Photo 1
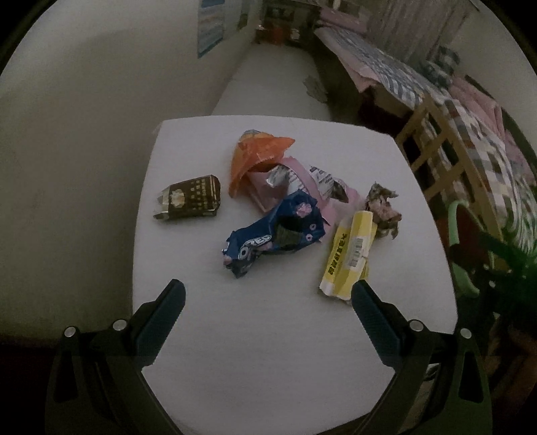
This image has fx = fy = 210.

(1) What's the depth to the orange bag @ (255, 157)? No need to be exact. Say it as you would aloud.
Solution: Nine inches.
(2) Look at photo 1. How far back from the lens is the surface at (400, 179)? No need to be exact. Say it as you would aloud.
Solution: Fourteen inches.
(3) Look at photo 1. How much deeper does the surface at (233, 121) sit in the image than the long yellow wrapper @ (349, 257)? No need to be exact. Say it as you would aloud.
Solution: Five inches.
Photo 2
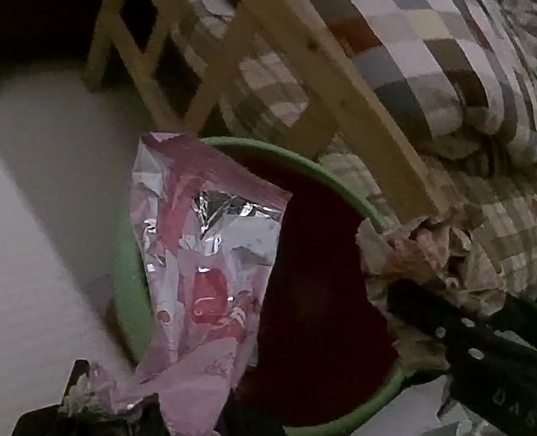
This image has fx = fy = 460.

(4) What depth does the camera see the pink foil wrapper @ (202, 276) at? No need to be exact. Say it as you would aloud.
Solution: Six inches.
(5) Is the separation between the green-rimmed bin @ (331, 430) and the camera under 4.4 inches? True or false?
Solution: False.
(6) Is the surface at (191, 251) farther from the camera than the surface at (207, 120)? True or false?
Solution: False.
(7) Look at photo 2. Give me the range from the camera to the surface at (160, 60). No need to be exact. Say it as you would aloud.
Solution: Twenty-nine inches.
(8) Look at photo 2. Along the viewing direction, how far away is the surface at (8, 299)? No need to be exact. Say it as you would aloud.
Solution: Ten inches.
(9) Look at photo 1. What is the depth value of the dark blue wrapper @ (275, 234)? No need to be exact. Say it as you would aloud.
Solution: Eight inches.
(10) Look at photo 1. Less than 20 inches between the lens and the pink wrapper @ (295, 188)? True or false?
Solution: True.
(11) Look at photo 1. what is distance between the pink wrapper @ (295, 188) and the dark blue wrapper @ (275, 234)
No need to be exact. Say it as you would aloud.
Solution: Two inches.
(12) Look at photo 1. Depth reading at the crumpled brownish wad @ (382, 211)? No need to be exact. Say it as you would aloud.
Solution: Ten inches.
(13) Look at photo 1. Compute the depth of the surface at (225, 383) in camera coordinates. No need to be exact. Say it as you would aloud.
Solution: Seven inches.
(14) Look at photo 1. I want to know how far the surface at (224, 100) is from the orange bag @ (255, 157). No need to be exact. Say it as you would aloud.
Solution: Forty-five inches.
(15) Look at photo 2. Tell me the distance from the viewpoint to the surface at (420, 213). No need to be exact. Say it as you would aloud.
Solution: Fifteen inches.
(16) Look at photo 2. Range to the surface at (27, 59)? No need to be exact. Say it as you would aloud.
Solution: Thirty-five inches.
